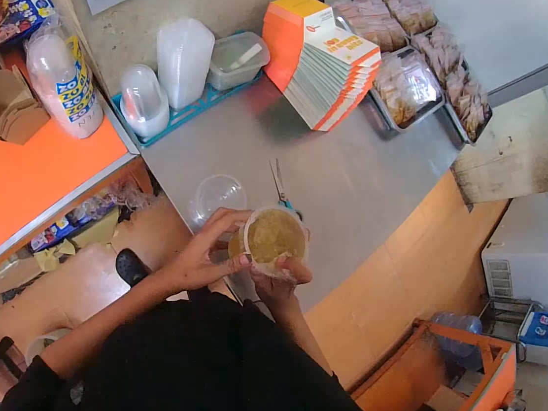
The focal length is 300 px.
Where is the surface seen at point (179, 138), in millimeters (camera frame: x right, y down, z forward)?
(-201, -147, 627)

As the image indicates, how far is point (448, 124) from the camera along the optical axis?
898mm

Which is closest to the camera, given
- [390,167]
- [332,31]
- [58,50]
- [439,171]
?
[58,50]

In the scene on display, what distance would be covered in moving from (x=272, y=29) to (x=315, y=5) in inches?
4.35

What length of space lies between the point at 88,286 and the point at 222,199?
972mm

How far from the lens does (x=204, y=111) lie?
64.8cm

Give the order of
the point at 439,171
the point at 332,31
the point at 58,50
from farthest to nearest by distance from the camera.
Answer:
the point at 439,171 > the point at 332,31 > the point at 58,50

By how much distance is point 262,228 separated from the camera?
1.218 feet

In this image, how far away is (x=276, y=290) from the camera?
1.341ft

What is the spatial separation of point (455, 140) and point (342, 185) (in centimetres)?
57.8

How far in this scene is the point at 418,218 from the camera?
1.774 m

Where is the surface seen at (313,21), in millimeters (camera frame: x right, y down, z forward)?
(94, -347, 504)

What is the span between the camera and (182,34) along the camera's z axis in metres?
0.410

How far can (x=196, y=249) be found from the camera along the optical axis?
1.233ft

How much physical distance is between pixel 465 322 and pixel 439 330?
8.48 inches

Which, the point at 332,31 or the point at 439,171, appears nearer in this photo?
the point at 332,31

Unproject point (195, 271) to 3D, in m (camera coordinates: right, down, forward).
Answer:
(-0.096, 0.084, 0.364)

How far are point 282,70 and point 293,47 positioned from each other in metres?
0.088

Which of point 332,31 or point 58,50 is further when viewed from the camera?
point 332,31

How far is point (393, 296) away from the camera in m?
1.656

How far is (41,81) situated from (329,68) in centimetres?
49.8

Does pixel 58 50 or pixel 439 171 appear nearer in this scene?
pixel 58 50

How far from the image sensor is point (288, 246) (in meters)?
0.382
